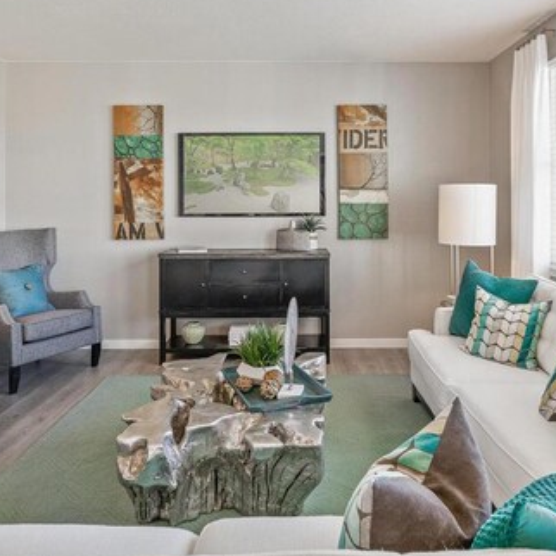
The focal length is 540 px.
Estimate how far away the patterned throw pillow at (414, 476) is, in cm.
96.7
